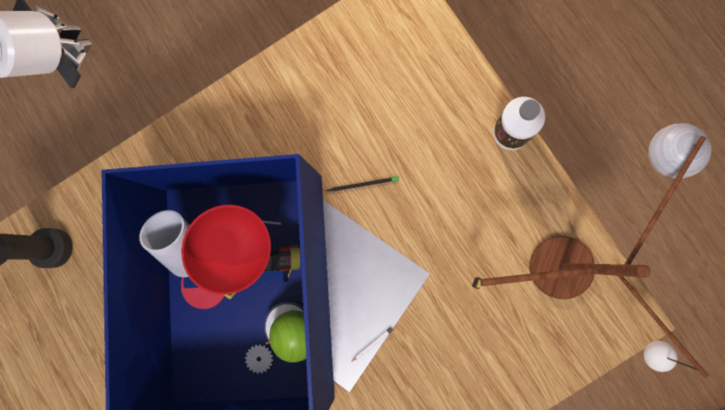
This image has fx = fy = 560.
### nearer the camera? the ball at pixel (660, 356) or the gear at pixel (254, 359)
the ball

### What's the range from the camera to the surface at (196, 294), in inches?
approximately 40.5 inches

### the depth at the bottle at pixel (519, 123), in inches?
approximately 35.0 inches

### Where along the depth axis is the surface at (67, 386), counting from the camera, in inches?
approximately 40.9 inches

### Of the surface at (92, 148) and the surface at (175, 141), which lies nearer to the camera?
the surface at (175, 141)

